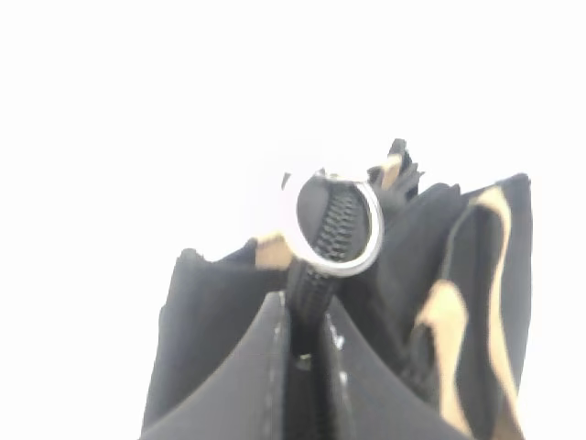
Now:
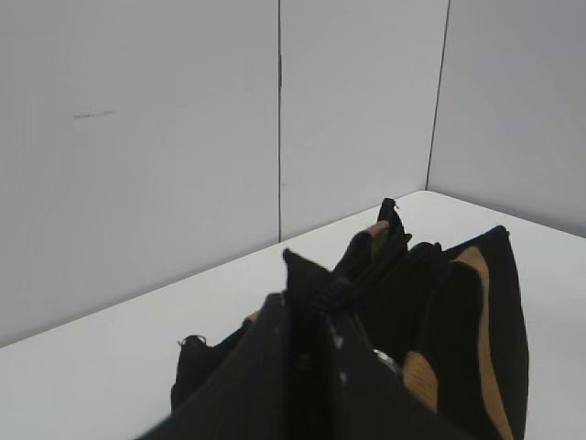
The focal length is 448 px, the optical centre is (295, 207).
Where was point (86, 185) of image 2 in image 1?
out of view
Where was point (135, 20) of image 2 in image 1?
out of view
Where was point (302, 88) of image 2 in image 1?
out of view
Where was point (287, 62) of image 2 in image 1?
out of view
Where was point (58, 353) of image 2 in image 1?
out of view
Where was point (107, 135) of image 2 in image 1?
out of view
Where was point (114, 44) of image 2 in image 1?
out of view
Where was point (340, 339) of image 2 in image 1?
on the gripper
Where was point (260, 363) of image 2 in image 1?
on the gripper
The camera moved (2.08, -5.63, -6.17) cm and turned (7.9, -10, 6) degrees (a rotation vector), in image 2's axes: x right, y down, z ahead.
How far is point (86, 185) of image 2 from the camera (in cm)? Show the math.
Same point in image 1: out of view, so can't triangulate
Estimated depth ≈ 49.4 cm
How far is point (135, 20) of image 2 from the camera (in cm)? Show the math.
Same point in image 1: out of view, so can't triangulate
Estimated depth ≈ 47.6 cm
